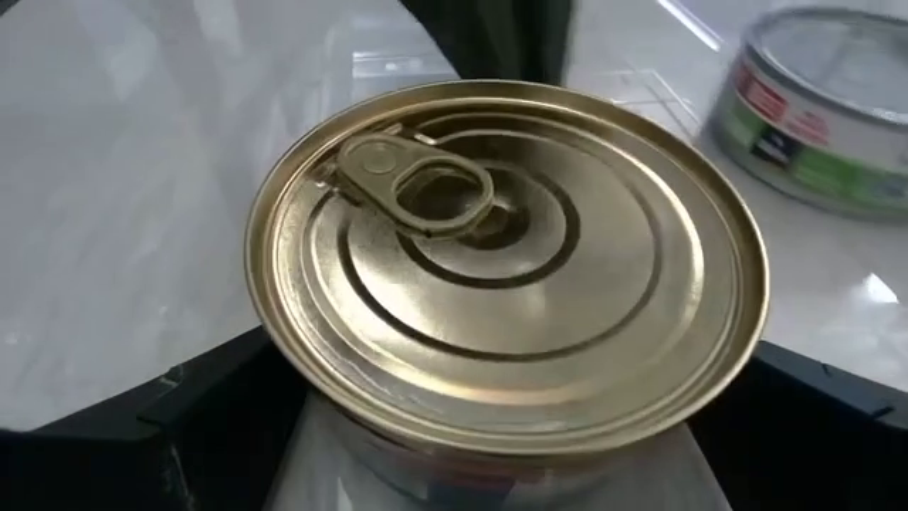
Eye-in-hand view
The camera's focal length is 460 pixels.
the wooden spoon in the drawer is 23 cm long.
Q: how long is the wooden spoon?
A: the wooden spoon is 23 cm long.
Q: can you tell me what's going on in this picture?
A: a close-up of a gold-topped can between the black fingers of a gripper, with another can off to the right on a shiny pale surface.
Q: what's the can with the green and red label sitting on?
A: a shiny pale surface
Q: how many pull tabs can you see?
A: just one
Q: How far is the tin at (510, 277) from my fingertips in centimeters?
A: 3.4 cm
